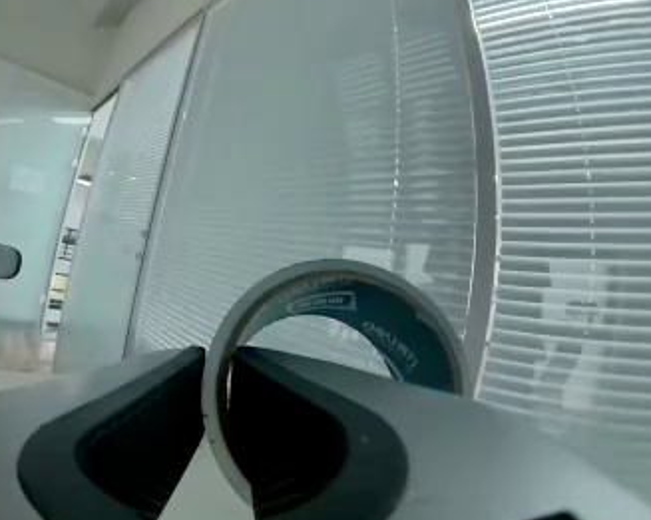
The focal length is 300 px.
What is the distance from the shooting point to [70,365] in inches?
52.43

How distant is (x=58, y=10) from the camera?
4.982 ft

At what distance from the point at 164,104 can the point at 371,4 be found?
3.473ft

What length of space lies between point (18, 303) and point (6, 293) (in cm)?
14.4

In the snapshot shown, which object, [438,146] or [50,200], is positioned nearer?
[438,146]

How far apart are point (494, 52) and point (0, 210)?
10.167 feet

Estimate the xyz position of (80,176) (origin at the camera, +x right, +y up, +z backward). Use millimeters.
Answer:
(-2258, 711, -2117)

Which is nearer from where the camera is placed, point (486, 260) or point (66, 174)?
point (486, 260)

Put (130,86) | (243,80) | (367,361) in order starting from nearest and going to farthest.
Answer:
(367,361)
(243,80)
(130,86)

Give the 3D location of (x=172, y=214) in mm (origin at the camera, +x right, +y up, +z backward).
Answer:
(-552, 154, -991)

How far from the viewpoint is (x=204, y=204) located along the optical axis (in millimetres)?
902

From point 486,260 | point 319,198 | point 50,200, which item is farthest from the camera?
point 50,200

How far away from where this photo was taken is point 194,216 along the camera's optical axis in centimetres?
91.9

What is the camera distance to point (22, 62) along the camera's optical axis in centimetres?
139.3

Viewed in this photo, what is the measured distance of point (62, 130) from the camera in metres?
1.869

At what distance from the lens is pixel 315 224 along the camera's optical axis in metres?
0.684

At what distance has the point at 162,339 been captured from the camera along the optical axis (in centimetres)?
92.7

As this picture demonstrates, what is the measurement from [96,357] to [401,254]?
1.391 metres

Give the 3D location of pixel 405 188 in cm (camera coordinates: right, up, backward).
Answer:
(15.7, 13.3, -58.6)

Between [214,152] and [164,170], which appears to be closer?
[214,152]

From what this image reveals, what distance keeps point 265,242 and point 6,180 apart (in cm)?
257.8

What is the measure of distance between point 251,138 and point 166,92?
0.801 meters

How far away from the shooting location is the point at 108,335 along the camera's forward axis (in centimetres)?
110.5
